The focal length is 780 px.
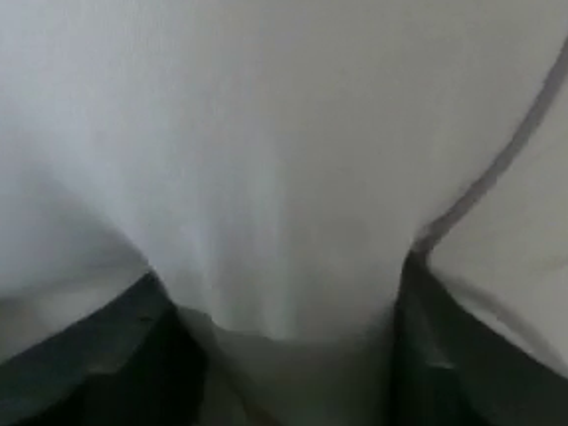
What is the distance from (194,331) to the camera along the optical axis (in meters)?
0.124

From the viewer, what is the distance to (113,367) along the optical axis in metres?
0.087

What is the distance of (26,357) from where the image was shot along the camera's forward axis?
9.2 cm

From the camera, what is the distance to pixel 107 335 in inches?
3.85

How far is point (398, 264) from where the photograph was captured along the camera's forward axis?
0.416 ft

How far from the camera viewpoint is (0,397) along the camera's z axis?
7.8cm
